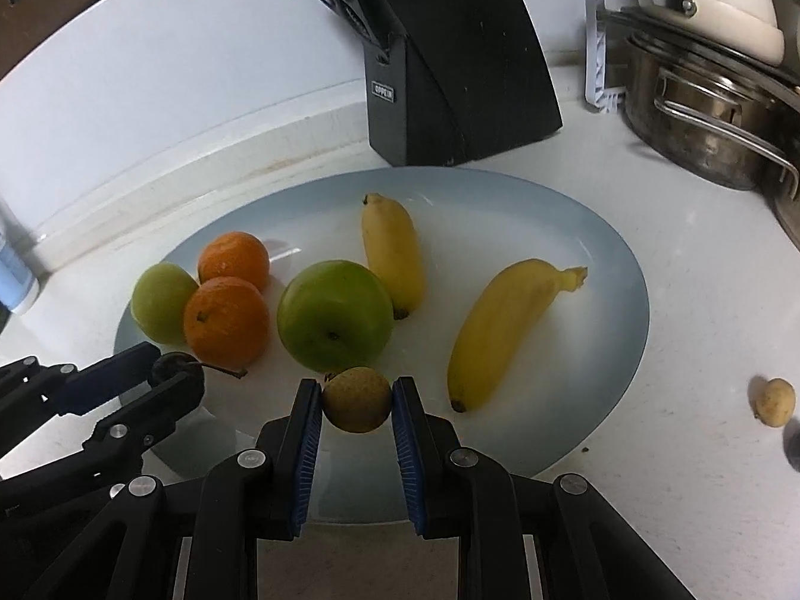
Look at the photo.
- If the frame were rotated by one half-turn, where would the small yellow-brown round fruit near <356, 398> sit relative to the smaller green apple near <164, 303>, left or right?
- Left.
- If someone looked at this image through the back of the sheet, on which side of the smaller green apple near <164, 303> would they see the small yellow-brown round fruit near <356, 398>, left or right?
- Left.
- If I push the pale blue oval plate near <618, 264> from its right side, will it move away from the centre or toward the centre of the photo?
- Toward the centre.
